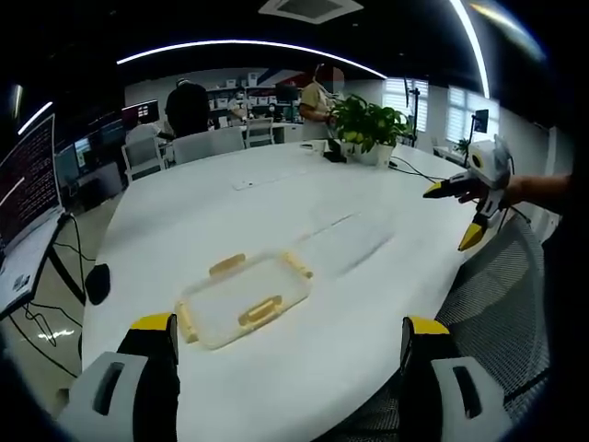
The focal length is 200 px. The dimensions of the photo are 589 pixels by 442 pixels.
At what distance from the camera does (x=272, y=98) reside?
4.877 metres

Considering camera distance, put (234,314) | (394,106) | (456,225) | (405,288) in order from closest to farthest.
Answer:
(234,314) < (405,288) < (456,225) < (394,106)

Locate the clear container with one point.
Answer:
(244, 299)

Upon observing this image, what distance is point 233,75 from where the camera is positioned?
4351 millimetres

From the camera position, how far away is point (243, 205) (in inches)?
19.04

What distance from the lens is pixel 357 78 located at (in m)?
4.962

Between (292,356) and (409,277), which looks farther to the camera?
(409,277)

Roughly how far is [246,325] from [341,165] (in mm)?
761

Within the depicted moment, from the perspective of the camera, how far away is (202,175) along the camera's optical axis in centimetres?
72.2

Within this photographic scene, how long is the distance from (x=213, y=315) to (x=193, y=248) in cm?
16.4

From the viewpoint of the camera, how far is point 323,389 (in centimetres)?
15.1

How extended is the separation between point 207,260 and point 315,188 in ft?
1.255

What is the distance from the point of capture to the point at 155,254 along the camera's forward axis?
324 mm

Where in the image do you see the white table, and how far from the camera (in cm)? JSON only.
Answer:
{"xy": [276, 212], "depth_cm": 45.5}

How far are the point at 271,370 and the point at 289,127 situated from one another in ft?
11.834

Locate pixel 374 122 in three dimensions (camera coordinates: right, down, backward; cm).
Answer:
(35.3, -45.4, -69.7)

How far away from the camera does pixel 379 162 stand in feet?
2.620

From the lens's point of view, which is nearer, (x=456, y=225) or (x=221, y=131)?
(x=456, y=225)

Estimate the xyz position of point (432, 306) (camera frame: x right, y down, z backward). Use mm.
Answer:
(216, 121, -225)
